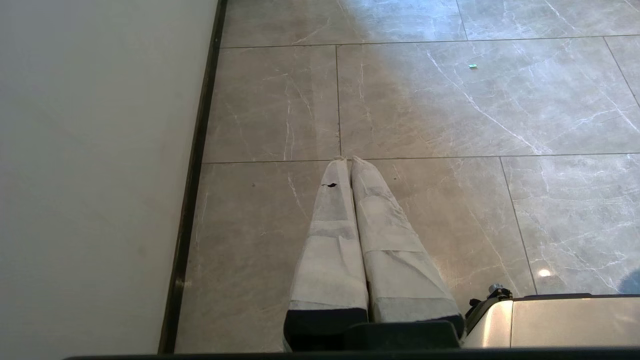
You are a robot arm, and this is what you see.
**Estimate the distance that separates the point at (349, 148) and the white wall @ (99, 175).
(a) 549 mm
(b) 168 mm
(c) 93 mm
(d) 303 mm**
a

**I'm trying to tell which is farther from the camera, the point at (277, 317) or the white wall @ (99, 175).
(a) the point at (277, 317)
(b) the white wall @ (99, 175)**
a

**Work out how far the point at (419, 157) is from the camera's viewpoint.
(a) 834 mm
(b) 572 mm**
a

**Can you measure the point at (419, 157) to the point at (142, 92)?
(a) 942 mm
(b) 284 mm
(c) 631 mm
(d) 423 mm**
c

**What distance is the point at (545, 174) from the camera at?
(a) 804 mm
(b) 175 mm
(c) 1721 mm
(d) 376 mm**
a

